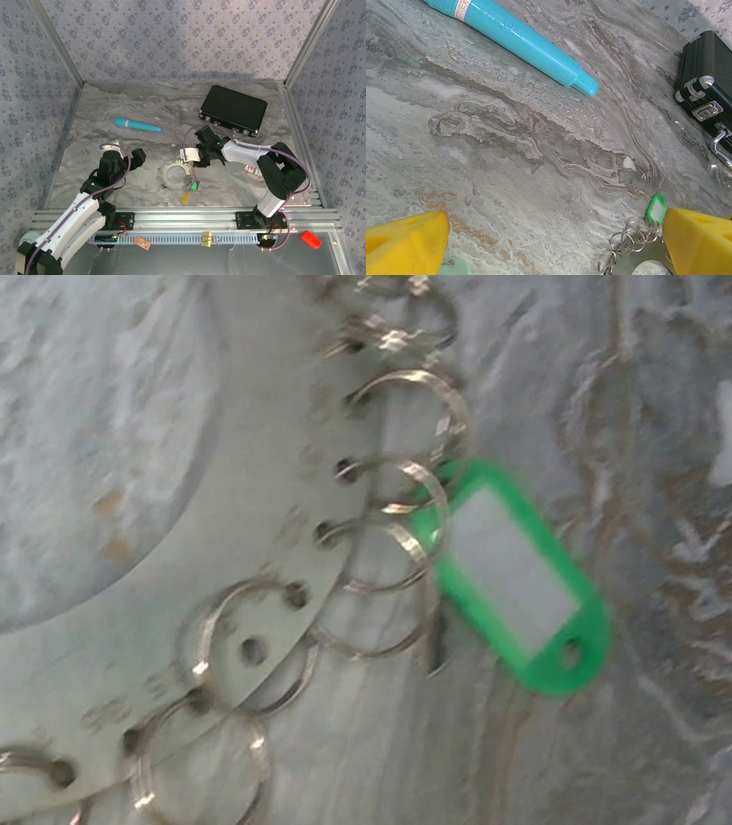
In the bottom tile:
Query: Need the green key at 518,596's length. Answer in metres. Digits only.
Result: 0.043
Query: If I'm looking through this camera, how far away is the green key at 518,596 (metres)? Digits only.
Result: 0.126
